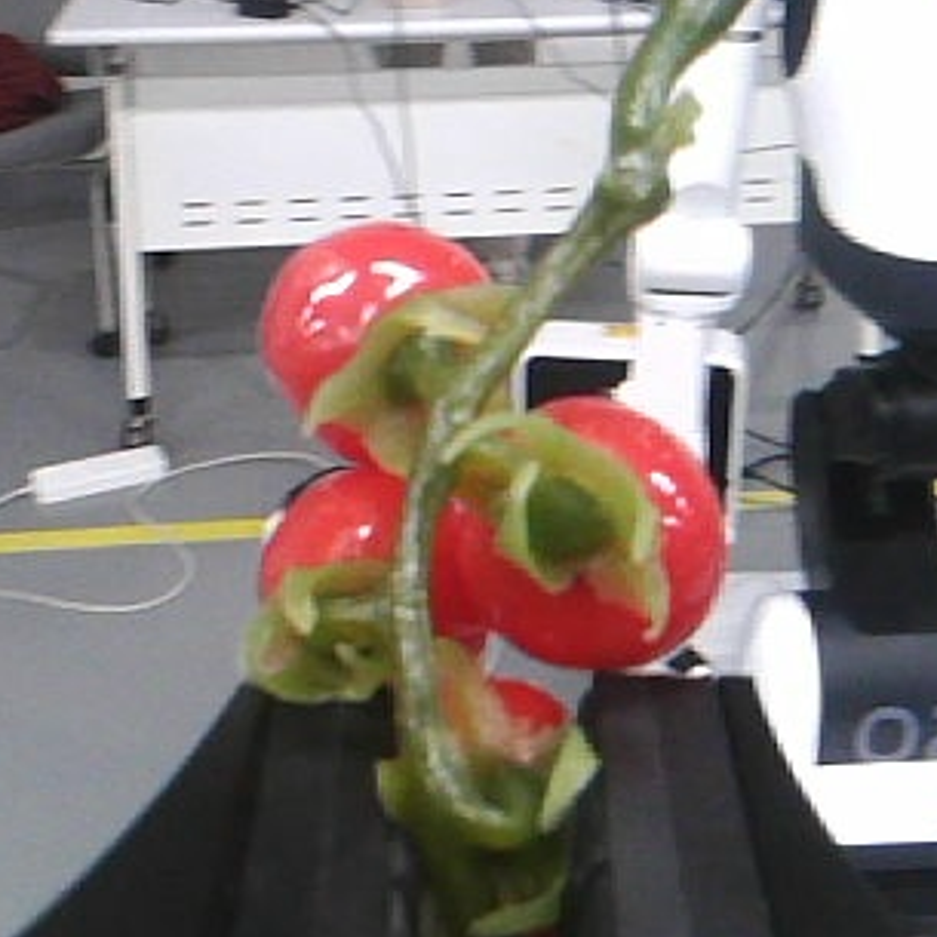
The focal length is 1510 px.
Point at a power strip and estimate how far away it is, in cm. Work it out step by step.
Position in the image: (130, 465)
Opposite edges: (28, 488), (167, 461)
Size in the image = sqrt((167 - 28)^2 + (488 - 461)^2) = 142 px
Real size ≈ 24.2 cm
Depth = focal length * real size / size in the image = 1510 * 24.2 / 142 = 257.3 cm
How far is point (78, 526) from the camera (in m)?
2.581
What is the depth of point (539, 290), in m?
0.110
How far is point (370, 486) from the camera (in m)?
0.112
